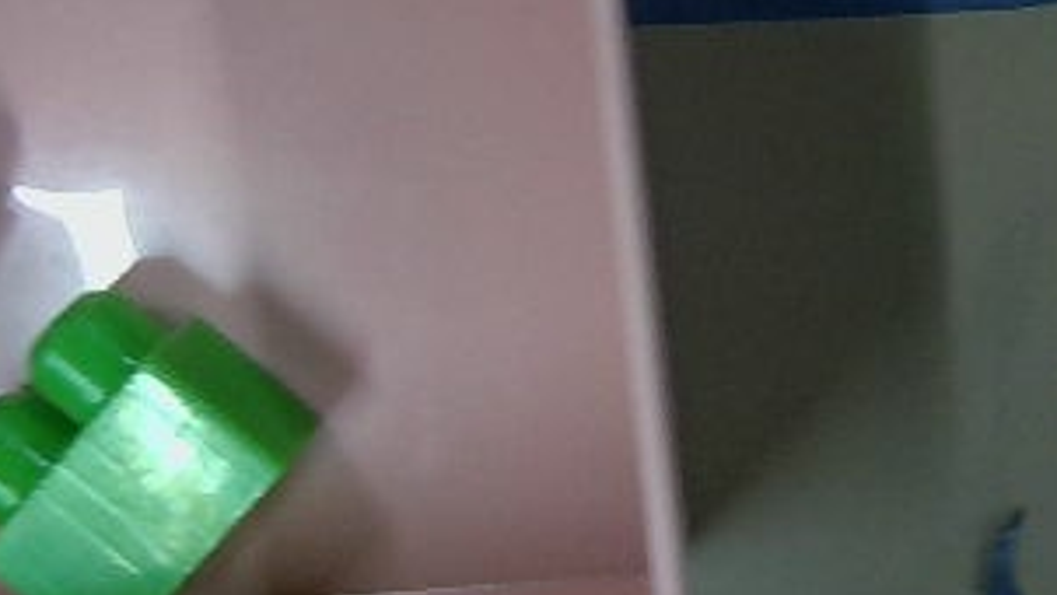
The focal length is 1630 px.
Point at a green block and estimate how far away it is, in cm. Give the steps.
Position in the image: (141, 442)
Endpoints: (12, 586), (220, 336)
Span in the image = √((220 − 12)² + (586 − 336)²) = 325 px
Real span ≈ 6.9 cm
Depth = focal length × real span ÷ span in the image = 1630 × 6.9 ÷ 325 = 34.6 cm
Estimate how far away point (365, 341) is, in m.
0.369
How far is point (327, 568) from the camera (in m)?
0.380
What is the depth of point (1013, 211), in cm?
35.2
